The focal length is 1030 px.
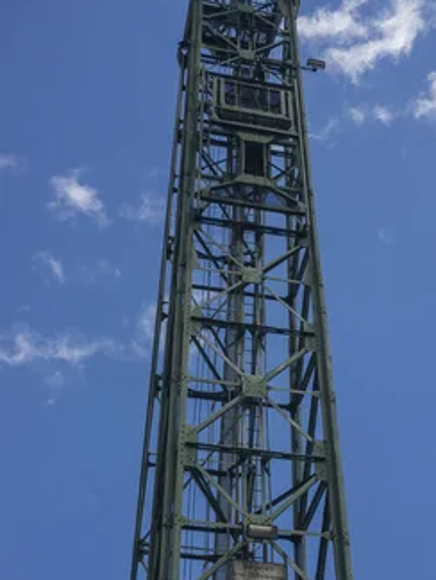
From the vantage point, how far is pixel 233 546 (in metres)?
15.7

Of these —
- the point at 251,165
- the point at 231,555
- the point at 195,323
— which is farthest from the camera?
the point at 251,165

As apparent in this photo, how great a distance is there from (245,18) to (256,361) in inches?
386

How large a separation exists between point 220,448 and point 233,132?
8169 mm

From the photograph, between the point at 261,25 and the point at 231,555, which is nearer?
the point at 231,555

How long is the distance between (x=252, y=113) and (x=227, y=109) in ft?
1.74

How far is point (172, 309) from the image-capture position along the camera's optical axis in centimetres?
1885

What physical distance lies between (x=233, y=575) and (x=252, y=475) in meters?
2.38

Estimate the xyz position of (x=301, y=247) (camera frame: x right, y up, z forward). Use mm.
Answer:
(1630, 838, 20251)

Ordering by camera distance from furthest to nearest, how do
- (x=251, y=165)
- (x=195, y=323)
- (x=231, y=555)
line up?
(x=251, y=165) → (x=195, y=323) → (x=231, y=555)

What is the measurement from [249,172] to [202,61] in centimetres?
404

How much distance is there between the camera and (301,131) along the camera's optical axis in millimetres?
22278

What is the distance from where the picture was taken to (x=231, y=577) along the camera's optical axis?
1512 cm

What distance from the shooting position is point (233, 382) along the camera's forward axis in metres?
17.8

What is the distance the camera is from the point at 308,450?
18.2 metres

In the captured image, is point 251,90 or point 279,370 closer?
point 279,370

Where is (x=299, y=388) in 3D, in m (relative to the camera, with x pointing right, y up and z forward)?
(1.51, -1.82, 19.00)

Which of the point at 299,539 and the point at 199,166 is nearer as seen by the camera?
the point at 299,539

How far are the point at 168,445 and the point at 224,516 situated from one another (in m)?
1.48

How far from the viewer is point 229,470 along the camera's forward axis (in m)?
17.0

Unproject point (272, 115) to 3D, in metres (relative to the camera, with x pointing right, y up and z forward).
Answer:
(1.16, 3.70, 22.12)

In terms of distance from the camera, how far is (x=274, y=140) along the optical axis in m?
21.9

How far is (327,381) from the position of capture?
1790 centimetres
